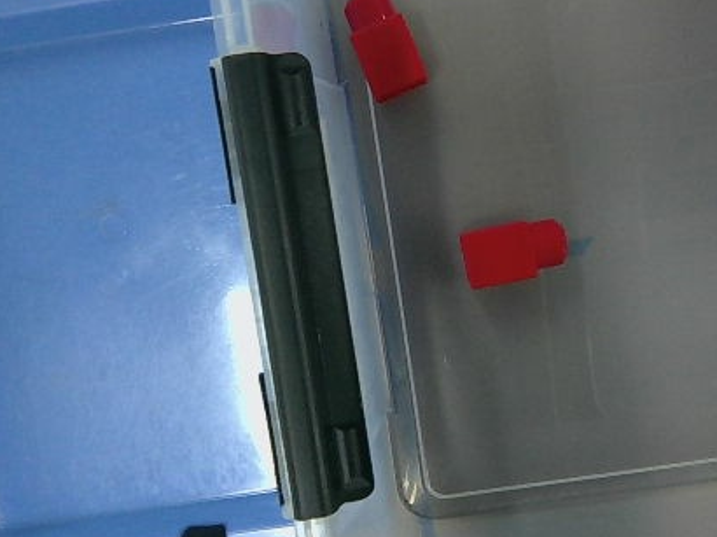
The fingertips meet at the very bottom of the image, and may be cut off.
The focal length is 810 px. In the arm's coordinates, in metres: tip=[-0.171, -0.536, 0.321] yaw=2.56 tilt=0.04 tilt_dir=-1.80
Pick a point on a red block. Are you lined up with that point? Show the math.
Red block: at (385, 44)
Spot straight below the gripper: (447, 299)
Error right in the image ≈ -0.033 m
Error up in the image ≈ 0.142 m
Image right, in the arm's axes = (cos(yaw), sin(yaw)) = (cos(2.56), sin(2.56)) = (-0.836, 0.549)
Image up, in the arm's axes = (-sin(yaw), cos(yaw)) = (-0.549, -0.836)
Move = error right × image right + error up × image up = -0.033 × (-0.836, 0.549) + 0.142 × (-0.549, -0.836) = (-0.050, -0.137) m
New position = tip + move = (-0.171, -0.536) + (-0.050, -0.137) = (-0.221, -0.673) m
Distance to move = √((-0.050)² + (-0.137)²) = 0.146 m
Lined up (within 0.02 m)? 0.146 ≥ 0.02, so no
